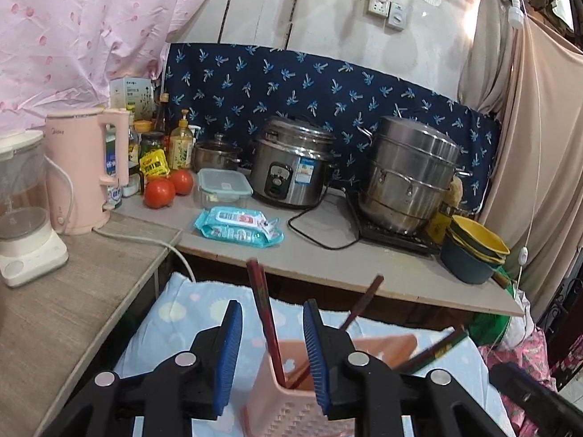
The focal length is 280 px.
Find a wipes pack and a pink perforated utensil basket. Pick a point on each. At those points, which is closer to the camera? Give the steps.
Wipes pack: pixel (225, 224), depth ~ 59.9 cm
Pink perforated utensil basket: pixel (276, 415), depth ~ 21.8 cm
Comparison: 21.8 < 59.9
Answer: pink perforated utensil basket
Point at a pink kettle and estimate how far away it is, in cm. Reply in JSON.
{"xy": [73, 134], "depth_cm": 36.9}
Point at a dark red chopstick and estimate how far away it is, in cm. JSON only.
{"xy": [257, 275], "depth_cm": 19.8}
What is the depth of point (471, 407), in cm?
4.8
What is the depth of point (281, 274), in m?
0.57
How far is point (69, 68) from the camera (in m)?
0.44
